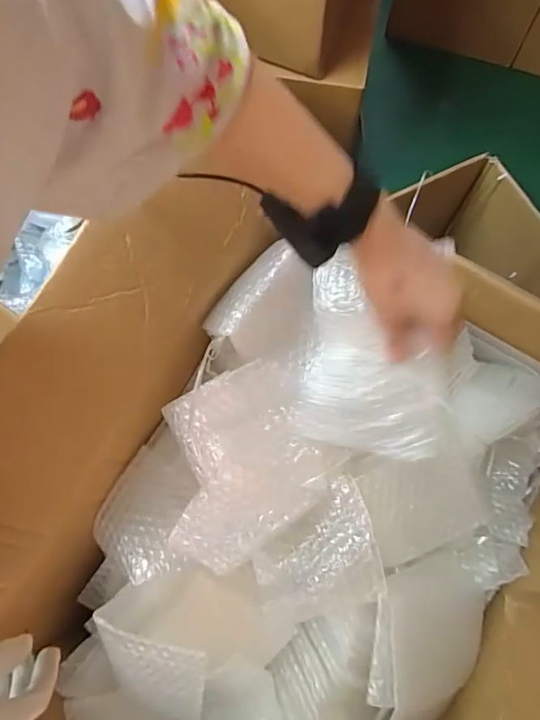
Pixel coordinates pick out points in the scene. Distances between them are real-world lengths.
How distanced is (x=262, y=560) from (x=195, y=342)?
0.226m

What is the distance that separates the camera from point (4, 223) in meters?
0.264

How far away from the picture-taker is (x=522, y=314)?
18.06 inches

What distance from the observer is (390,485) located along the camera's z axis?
48.2cm

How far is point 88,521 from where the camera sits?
1.645ft

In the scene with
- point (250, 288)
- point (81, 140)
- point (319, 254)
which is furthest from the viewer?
point (250, 288)

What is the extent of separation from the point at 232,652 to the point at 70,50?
500 millimetres

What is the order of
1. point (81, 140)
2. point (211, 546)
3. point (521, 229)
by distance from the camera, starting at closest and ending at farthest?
point (81, 140) → point (211, 546) → point (521, 229)

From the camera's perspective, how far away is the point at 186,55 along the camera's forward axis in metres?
0.233

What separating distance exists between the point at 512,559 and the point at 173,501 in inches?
14.97

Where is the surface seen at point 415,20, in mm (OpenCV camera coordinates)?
(458, -1069, 1509)

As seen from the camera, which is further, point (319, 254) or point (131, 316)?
point (131, 316)

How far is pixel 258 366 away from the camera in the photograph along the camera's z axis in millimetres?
461

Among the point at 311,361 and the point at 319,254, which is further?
the point at 311,361

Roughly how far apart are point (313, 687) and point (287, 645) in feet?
0.155

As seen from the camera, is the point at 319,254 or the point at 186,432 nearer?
the point at 319,254

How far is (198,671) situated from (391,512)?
23.2 centimetres

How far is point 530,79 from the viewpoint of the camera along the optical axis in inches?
53.44

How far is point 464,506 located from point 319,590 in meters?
0.177

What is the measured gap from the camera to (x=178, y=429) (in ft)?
1.551

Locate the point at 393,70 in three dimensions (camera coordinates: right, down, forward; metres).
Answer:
(0.372, -0.869, 1.441)

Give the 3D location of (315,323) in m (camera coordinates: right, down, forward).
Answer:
(0.044, -0.036, 0.468)

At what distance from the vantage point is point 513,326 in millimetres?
479
